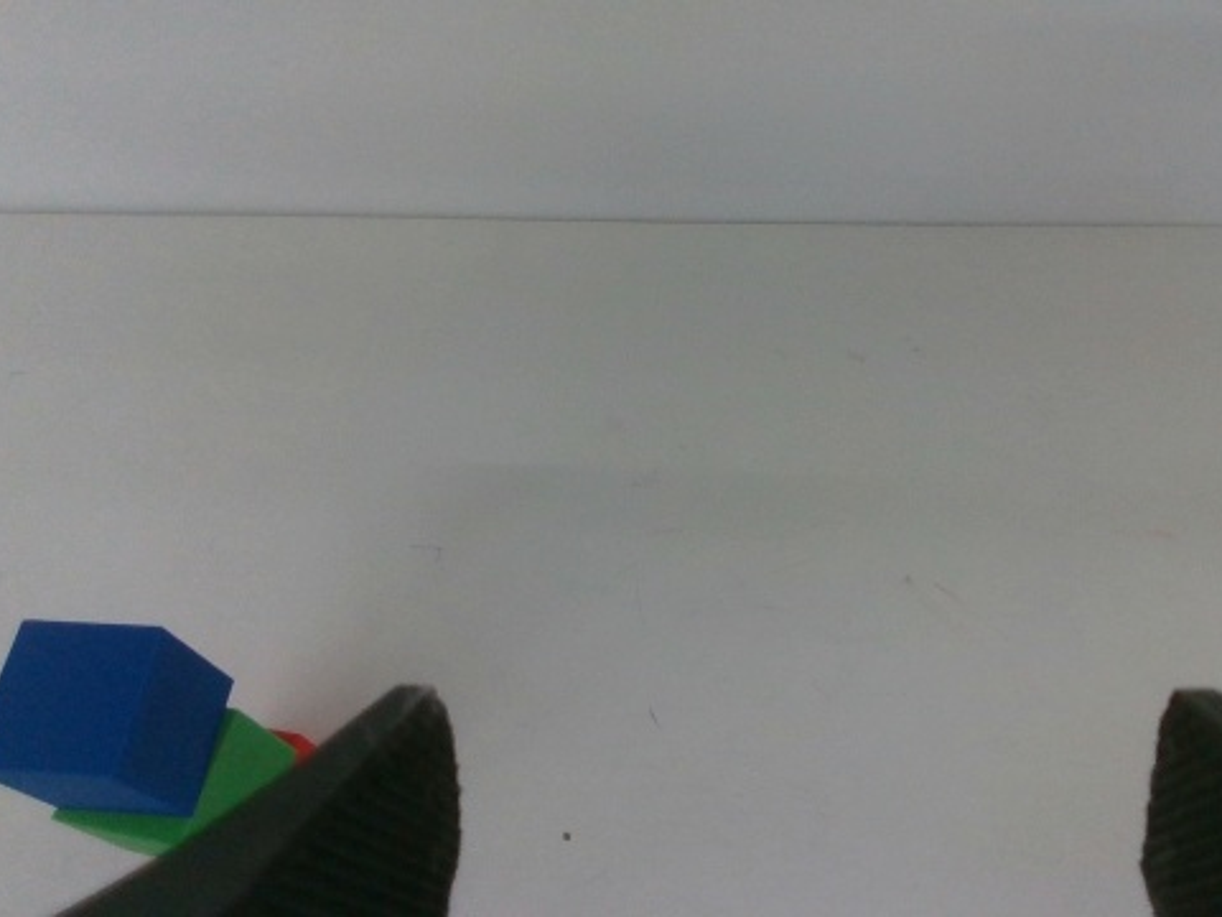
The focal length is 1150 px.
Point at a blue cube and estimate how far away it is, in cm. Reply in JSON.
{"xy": [100, 724], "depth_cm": 37.8}
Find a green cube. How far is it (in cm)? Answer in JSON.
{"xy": [253, 755], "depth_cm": 42.7}
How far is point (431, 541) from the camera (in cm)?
57.4
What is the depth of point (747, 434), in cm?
58.9
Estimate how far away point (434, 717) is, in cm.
11.1
